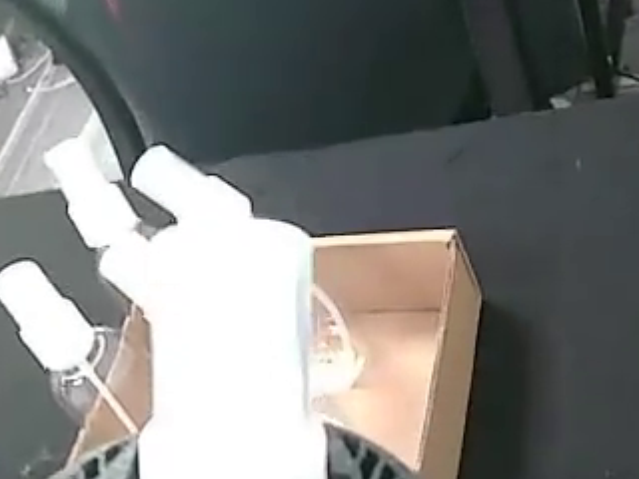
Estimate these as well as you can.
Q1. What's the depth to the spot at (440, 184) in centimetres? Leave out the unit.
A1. 45.2

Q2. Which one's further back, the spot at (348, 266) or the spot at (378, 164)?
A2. spot at (378, 164)

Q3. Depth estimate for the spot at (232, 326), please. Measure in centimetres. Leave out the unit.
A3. 11.2

